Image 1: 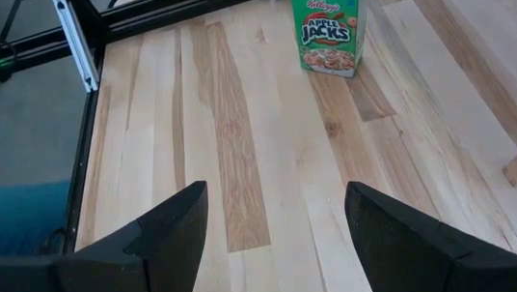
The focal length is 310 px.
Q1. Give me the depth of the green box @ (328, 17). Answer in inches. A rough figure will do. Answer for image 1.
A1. 14

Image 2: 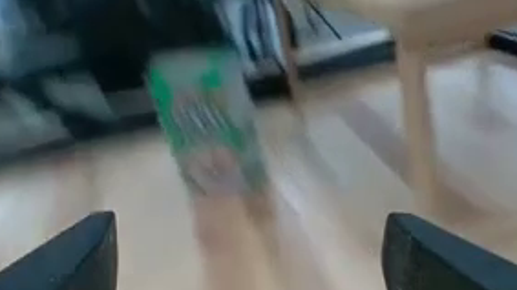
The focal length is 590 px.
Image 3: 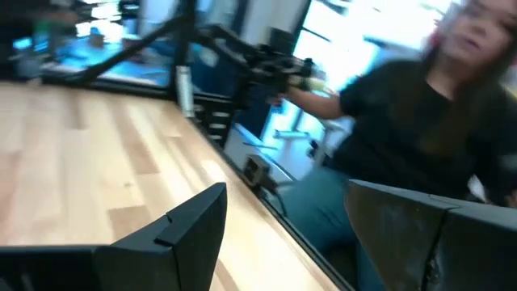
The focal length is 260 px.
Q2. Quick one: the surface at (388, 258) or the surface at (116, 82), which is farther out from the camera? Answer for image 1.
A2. surface at (116, 82)

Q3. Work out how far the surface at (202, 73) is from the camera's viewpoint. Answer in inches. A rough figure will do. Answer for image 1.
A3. 19

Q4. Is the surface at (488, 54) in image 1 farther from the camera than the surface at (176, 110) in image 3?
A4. Nope.

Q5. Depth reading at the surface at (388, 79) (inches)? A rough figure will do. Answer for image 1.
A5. 16

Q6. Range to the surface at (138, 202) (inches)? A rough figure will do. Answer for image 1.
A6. 15

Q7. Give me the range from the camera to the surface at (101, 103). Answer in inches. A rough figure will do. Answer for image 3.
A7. 23

